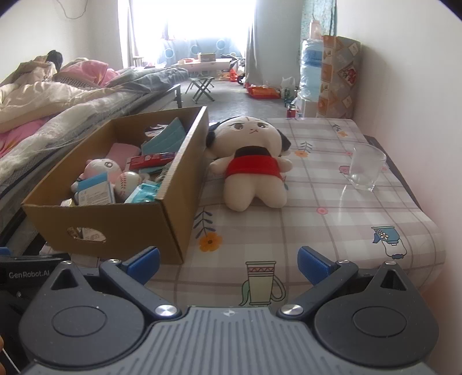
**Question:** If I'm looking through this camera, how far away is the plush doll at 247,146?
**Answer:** ~35.5 cm.

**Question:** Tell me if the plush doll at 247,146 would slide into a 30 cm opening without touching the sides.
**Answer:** Yes.

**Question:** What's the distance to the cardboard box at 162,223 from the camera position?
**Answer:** ~22.5 cm.

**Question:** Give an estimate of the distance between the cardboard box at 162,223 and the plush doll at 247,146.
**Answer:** ~20.0 cm.

